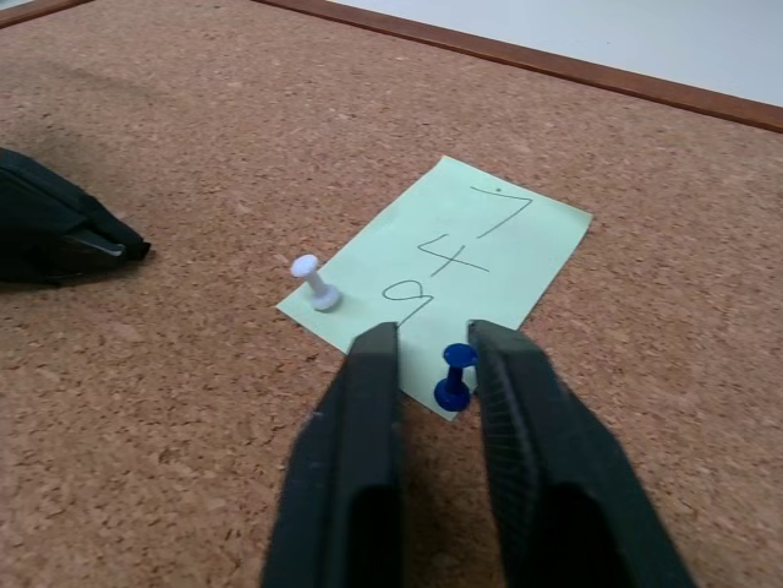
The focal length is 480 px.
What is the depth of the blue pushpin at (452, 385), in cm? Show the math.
Real size ~ 1.4 cm
Opposite edges: (449, 411), (459, 343)
Size in the image = sqrt((459 - 449)**2 + (411 - 343)**2) = 69 px
Depth = focal length * real size / size in the image = 480 * 1.4 / 69 = 9.7 cm
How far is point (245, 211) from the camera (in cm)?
14.1
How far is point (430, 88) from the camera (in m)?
0.195
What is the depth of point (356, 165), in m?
0.157
